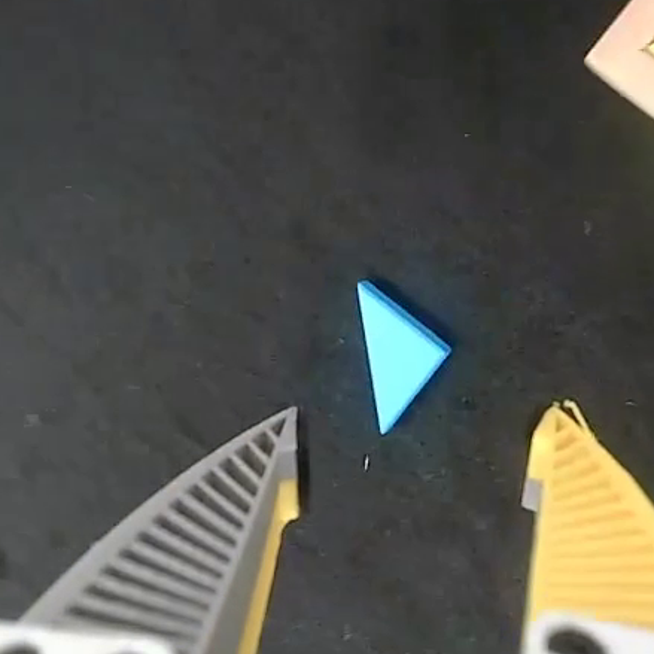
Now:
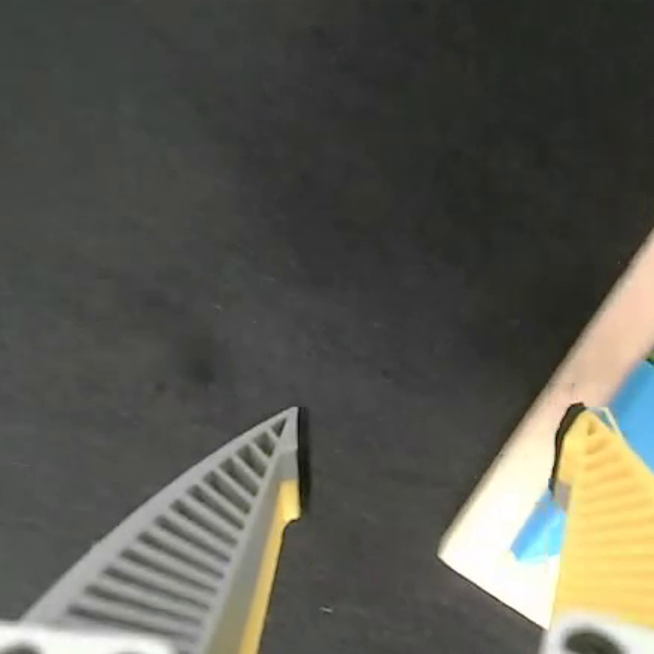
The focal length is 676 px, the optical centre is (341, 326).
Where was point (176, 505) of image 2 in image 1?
on the gripper
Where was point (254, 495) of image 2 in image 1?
on the gripper
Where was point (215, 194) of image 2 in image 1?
out of view
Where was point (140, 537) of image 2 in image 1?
on the gripper
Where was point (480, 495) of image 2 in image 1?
[622, 11]
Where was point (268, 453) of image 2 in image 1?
on the gripper
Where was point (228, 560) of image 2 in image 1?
on the gripper
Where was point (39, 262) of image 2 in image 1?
out of view
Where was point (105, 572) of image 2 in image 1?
on the gripper
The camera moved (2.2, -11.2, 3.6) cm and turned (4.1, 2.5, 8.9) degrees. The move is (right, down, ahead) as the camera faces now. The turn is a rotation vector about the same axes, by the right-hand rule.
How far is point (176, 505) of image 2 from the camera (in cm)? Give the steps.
In image 1: it moves with the camera, so can't triangulate
Estimated depth ≈ 10.0 cm
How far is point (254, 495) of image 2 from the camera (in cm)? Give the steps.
In image 1: it moves with the camera, so can't triangulate
Estimated depth ≈ 11.0 cm
